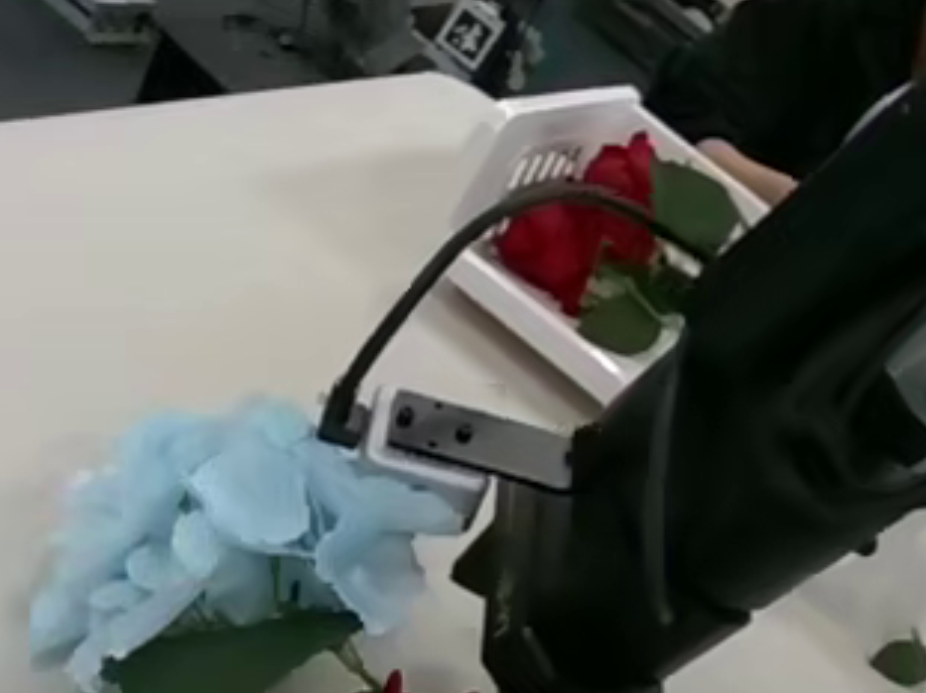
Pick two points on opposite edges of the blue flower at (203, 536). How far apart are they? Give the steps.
True size ≈ 13.0 cm
Edges: (51, 568), (424, 491)
Size in the image = √((424 - 51)² + (568 - 491)²) = 381 px
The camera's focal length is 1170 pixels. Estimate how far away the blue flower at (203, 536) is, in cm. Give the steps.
Distance = focal length × true size / size in the image = 1170 × 13.0 / 381 = 39.9 cm
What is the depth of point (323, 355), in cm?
62.7
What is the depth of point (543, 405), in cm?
71.5
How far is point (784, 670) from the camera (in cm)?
64.1
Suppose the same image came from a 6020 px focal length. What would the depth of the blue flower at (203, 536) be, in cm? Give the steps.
Distance = focal length × true size / size in the image = 6020 × 13.0 / 381 = 205.4 cm
